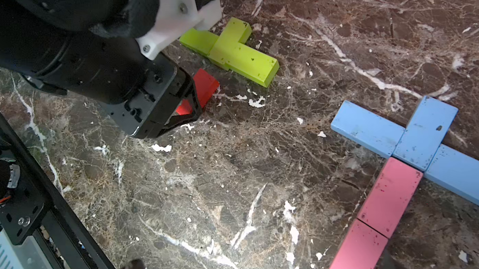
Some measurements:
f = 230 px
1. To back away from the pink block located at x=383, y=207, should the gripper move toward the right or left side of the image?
Left
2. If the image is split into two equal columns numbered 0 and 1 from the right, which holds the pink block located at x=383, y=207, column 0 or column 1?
Column 0
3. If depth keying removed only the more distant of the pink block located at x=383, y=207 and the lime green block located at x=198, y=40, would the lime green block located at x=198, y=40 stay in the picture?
No
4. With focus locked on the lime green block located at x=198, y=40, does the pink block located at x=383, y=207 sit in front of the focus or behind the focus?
In front of the focus
